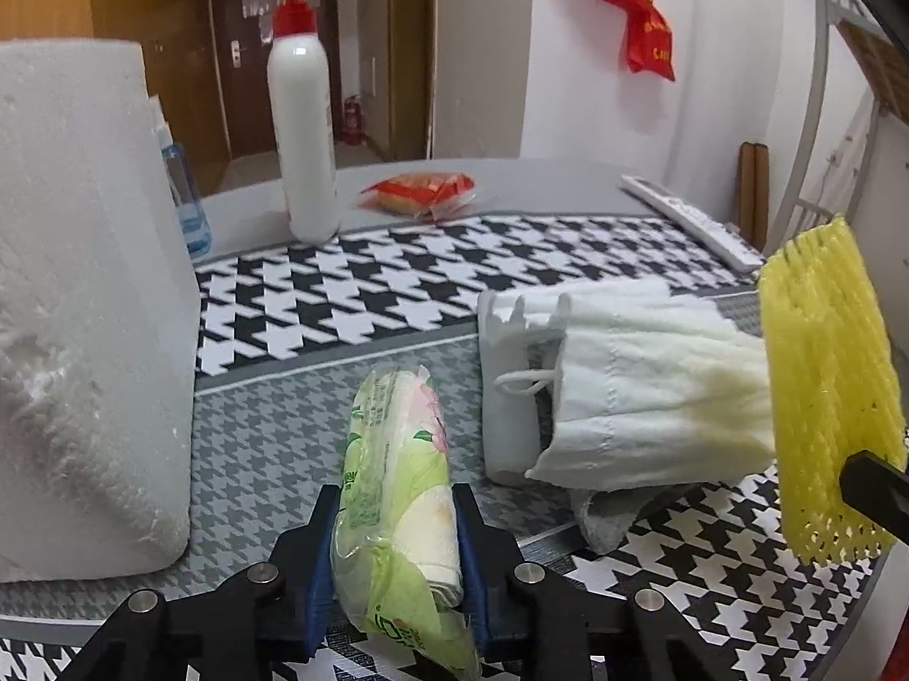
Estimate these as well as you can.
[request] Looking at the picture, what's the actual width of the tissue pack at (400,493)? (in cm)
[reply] 3.1 cm
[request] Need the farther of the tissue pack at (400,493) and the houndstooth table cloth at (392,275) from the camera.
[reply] the houndstooth table cloth
